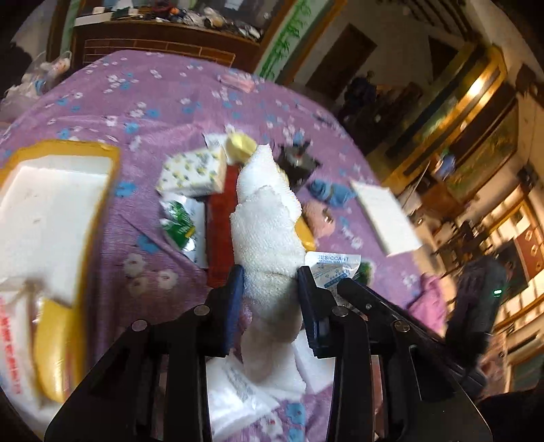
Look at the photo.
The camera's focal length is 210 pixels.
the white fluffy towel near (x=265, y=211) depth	12.5 centimetres
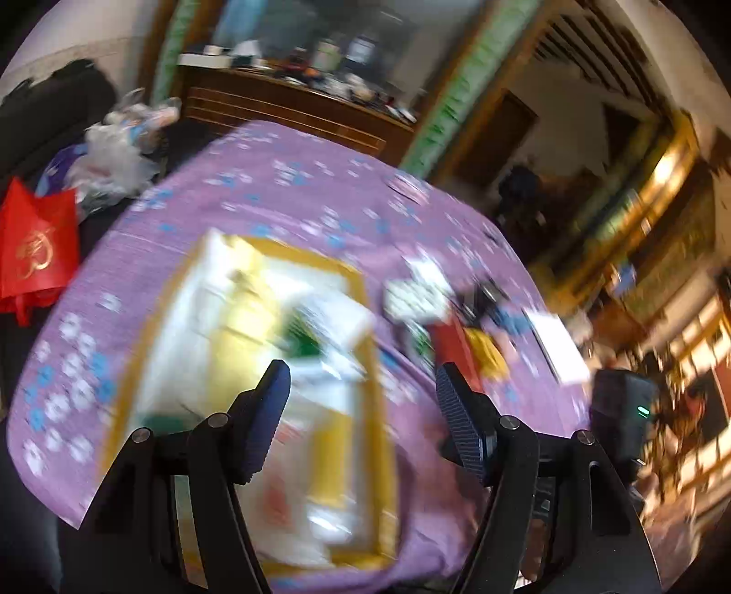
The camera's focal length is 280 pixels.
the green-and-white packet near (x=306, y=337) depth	20.7 centimetres
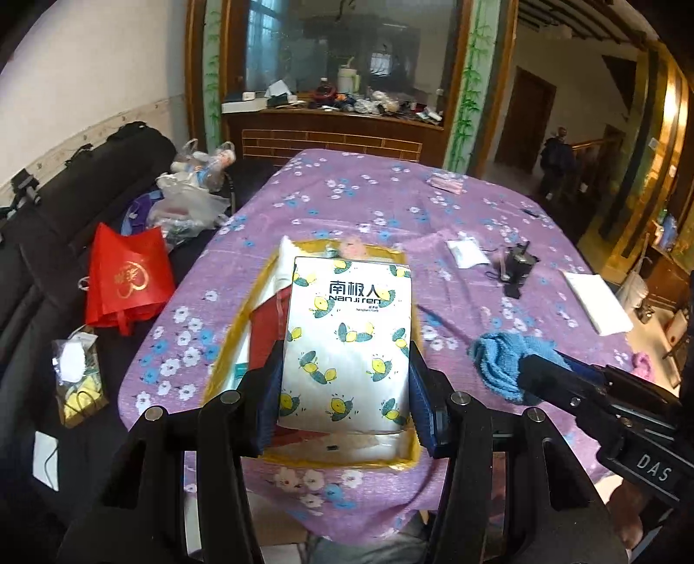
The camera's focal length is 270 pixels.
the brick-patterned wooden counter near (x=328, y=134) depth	120.6 centimetres
